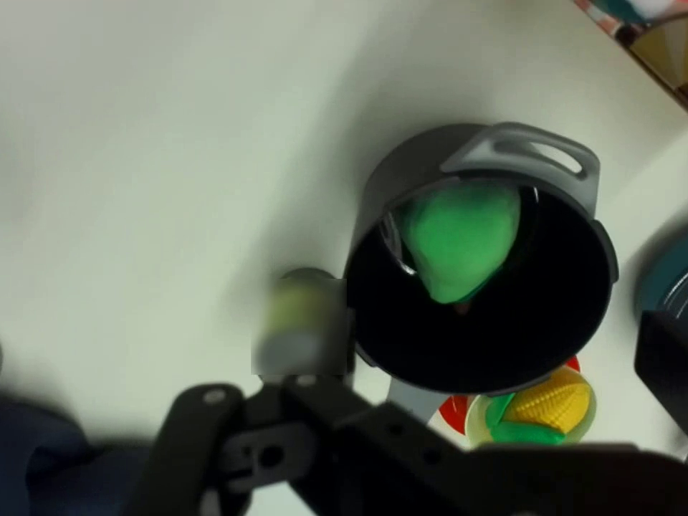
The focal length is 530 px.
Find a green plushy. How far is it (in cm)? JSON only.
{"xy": [458, 223], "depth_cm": 21.9}
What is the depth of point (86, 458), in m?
0.356
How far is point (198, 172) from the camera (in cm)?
27.3
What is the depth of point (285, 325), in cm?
25.6
